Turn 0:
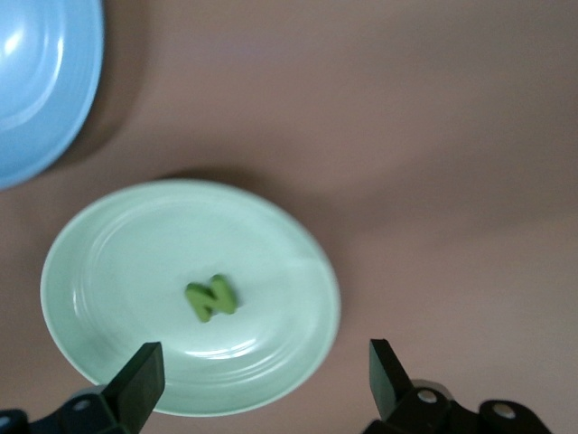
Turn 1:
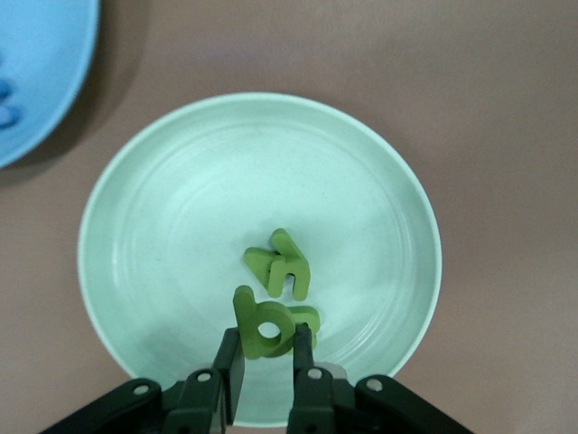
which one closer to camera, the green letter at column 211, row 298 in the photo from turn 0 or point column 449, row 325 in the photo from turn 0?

The green letter at column 211, row 298 in the photo from turn 0

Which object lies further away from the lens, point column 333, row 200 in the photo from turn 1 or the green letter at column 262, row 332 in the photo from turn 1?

Point column 333, row 200 in the photo from turn 1

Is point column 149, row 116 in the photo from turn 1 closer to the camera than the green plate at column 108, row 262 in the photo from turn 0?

Yes

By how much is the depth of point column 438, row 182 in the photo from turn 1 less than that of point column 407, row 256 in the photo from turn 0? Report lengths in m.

0.038 m

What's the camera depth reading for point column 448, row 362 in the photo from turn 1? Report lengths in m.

0.239 m

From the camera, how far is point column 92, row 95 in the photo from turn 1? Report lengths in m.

0.191 m

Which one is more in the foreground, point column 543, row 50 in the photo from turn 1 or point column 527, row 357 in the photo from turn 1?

Point column 543, row 50 in the photo from turn 1

